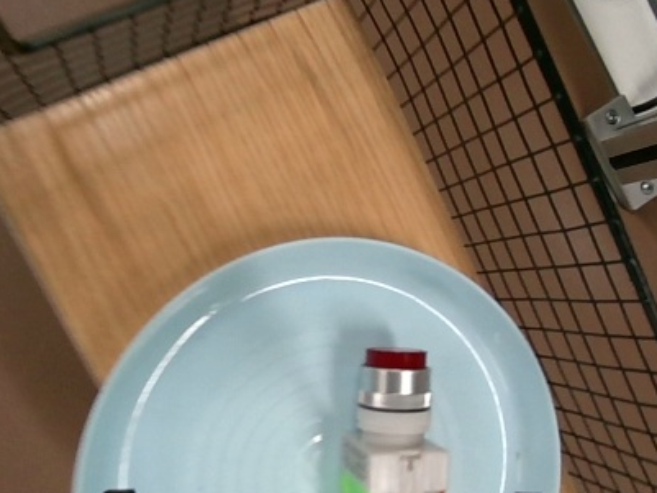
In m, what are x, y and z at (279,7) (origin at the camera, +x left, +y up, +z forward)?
(0.019, 0.092, 0.251)

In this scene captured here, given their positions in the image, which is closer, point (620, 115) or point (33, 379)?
point (33, 379)

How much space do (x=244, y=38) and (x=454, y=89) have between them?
0.083m

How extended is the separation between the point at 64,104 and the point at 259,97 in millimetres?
70

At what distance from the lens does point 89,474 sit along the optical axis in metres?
0.209

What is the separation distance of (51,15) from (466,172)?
0.282 m

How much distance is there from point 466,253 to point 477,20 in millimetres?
103

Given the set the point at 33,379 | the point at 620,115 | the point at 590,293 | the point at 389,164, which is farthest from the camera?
the point at 620,115

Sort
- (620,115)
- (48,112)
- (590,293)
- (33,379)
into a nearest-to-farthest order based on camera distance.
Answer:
(590,293)
(48,112)
(33,379)
(620,115)

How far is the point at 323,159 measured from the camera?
25.6 cm

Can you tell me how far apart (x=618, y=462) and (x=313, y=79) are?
198mm

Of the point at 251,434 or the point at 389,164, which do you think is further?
the point at 389,164

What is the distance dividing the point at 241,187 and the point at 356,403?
0.316ft

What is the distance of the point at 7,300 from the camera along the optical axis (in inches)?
14.63

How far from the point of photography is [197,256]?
0.794 ft

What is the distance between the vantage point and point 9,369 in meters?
0.369

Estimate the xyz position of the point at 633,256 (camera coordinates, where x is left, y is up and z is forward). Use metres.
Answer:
(-0.090, -0.003, 0.183)

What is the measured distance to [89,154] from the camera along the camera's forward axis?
0.770 ft

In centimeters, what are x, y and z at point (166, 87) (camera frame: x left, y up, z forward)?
(6.0, 5.8, 24.2)

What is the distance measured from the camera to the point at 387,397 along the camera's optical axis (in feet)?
0.730

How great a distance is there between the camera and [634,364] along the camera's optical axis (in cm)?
21.3

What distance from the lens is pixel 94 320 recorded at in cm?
23.1

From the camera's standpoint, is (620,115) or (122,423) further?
(620,115)
